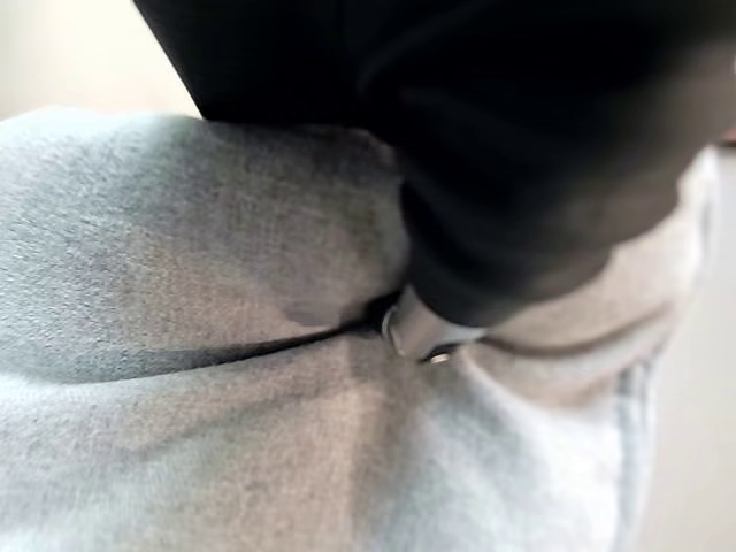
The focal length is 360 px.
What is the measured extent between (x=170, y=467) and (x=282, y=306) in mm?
46

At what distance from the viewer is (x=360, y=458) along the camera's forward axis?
9.6cm

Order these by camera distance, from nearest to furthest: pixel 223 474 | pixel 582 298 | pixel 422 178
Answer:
pixel 422 178
pixel 223 474
pixel 582 298

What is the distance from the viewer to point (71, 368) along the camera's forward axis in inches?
3.27

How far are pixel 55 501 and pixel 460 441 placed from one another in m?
0.10

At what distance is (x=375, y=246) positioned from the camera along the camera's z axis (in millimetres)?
87

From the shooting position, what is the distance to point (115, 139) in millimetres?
82

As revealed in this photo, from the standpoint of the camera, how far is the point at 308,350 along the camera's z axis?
3.85 inches

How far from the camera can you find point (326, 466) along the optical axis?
0.09m

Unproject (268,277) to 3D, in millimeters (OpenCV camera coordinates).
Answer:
(-26, -5, 88)

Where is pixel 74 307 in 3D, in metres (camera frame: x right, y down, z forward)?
(-0.066, 0.002, 0.079)

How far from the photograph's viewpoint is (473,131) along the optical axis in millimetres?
50

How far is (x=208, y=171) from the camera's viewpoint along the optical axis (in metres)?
0.08

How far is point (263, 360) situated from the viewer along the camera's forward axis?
3.66 inches

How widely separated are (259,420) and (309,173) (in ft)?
0.20

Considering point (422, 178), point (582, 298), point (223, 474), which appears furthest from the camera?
point (582, 298)

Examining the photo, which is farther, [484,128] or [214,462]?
[214,462]

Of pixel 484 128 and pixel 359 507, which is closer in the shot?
pixel 484 128

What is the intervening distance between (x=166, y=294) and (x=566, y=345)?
11.2 centimetres

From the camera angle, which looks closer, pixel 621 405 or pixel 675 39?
pixel 675 39

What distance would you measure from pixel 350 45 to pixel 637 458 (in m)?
0.14

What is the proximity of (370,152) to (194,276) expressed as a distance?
0.05 metres

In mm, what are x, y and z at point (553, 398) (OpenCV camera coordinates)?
(56, 32, 113)
